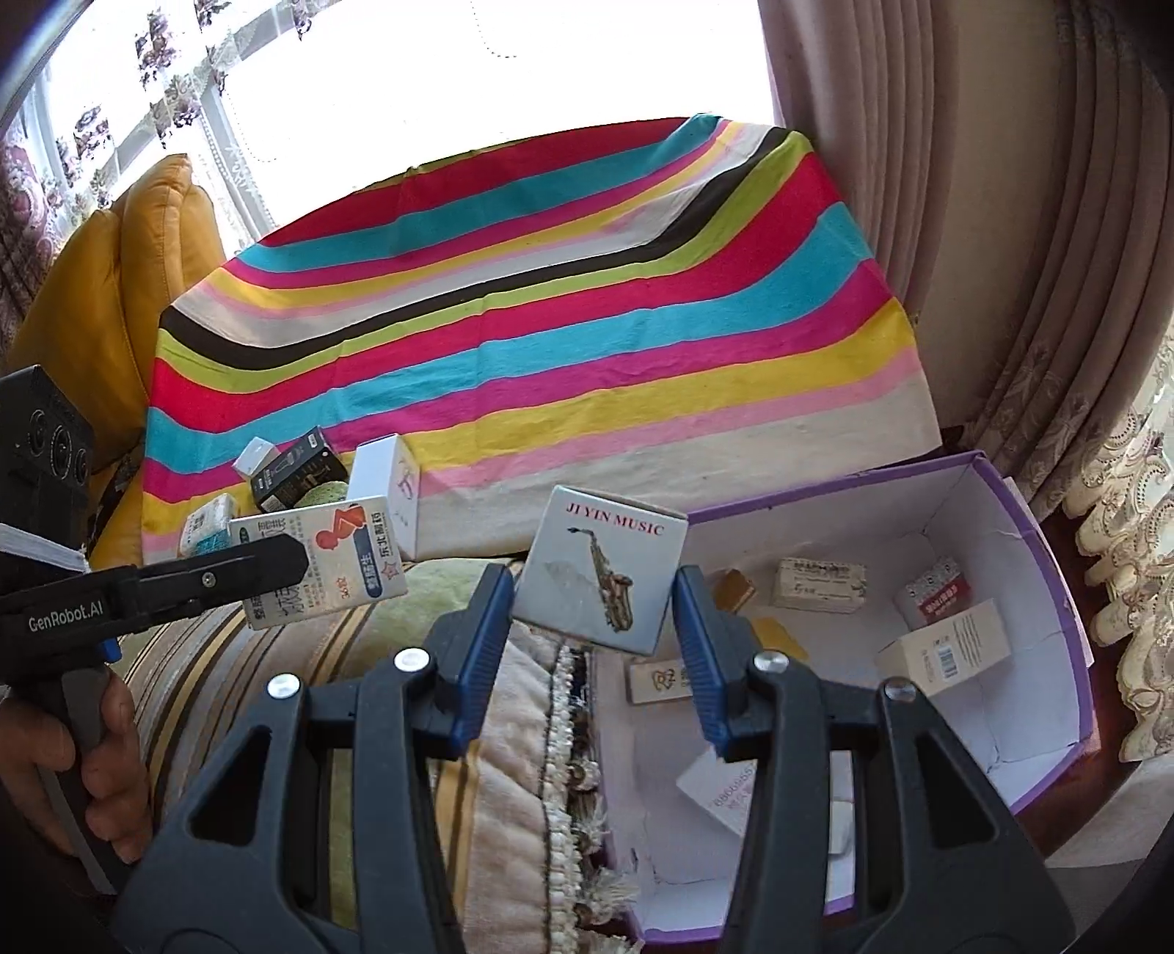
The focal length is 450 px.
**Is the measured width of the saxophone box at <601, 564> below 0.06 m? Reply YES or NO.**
YES

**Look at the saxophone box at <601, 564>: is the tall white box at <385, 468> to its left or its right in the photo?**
left

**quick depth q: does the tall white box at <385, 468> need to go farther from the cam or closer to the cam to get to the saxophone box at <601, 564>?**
closer

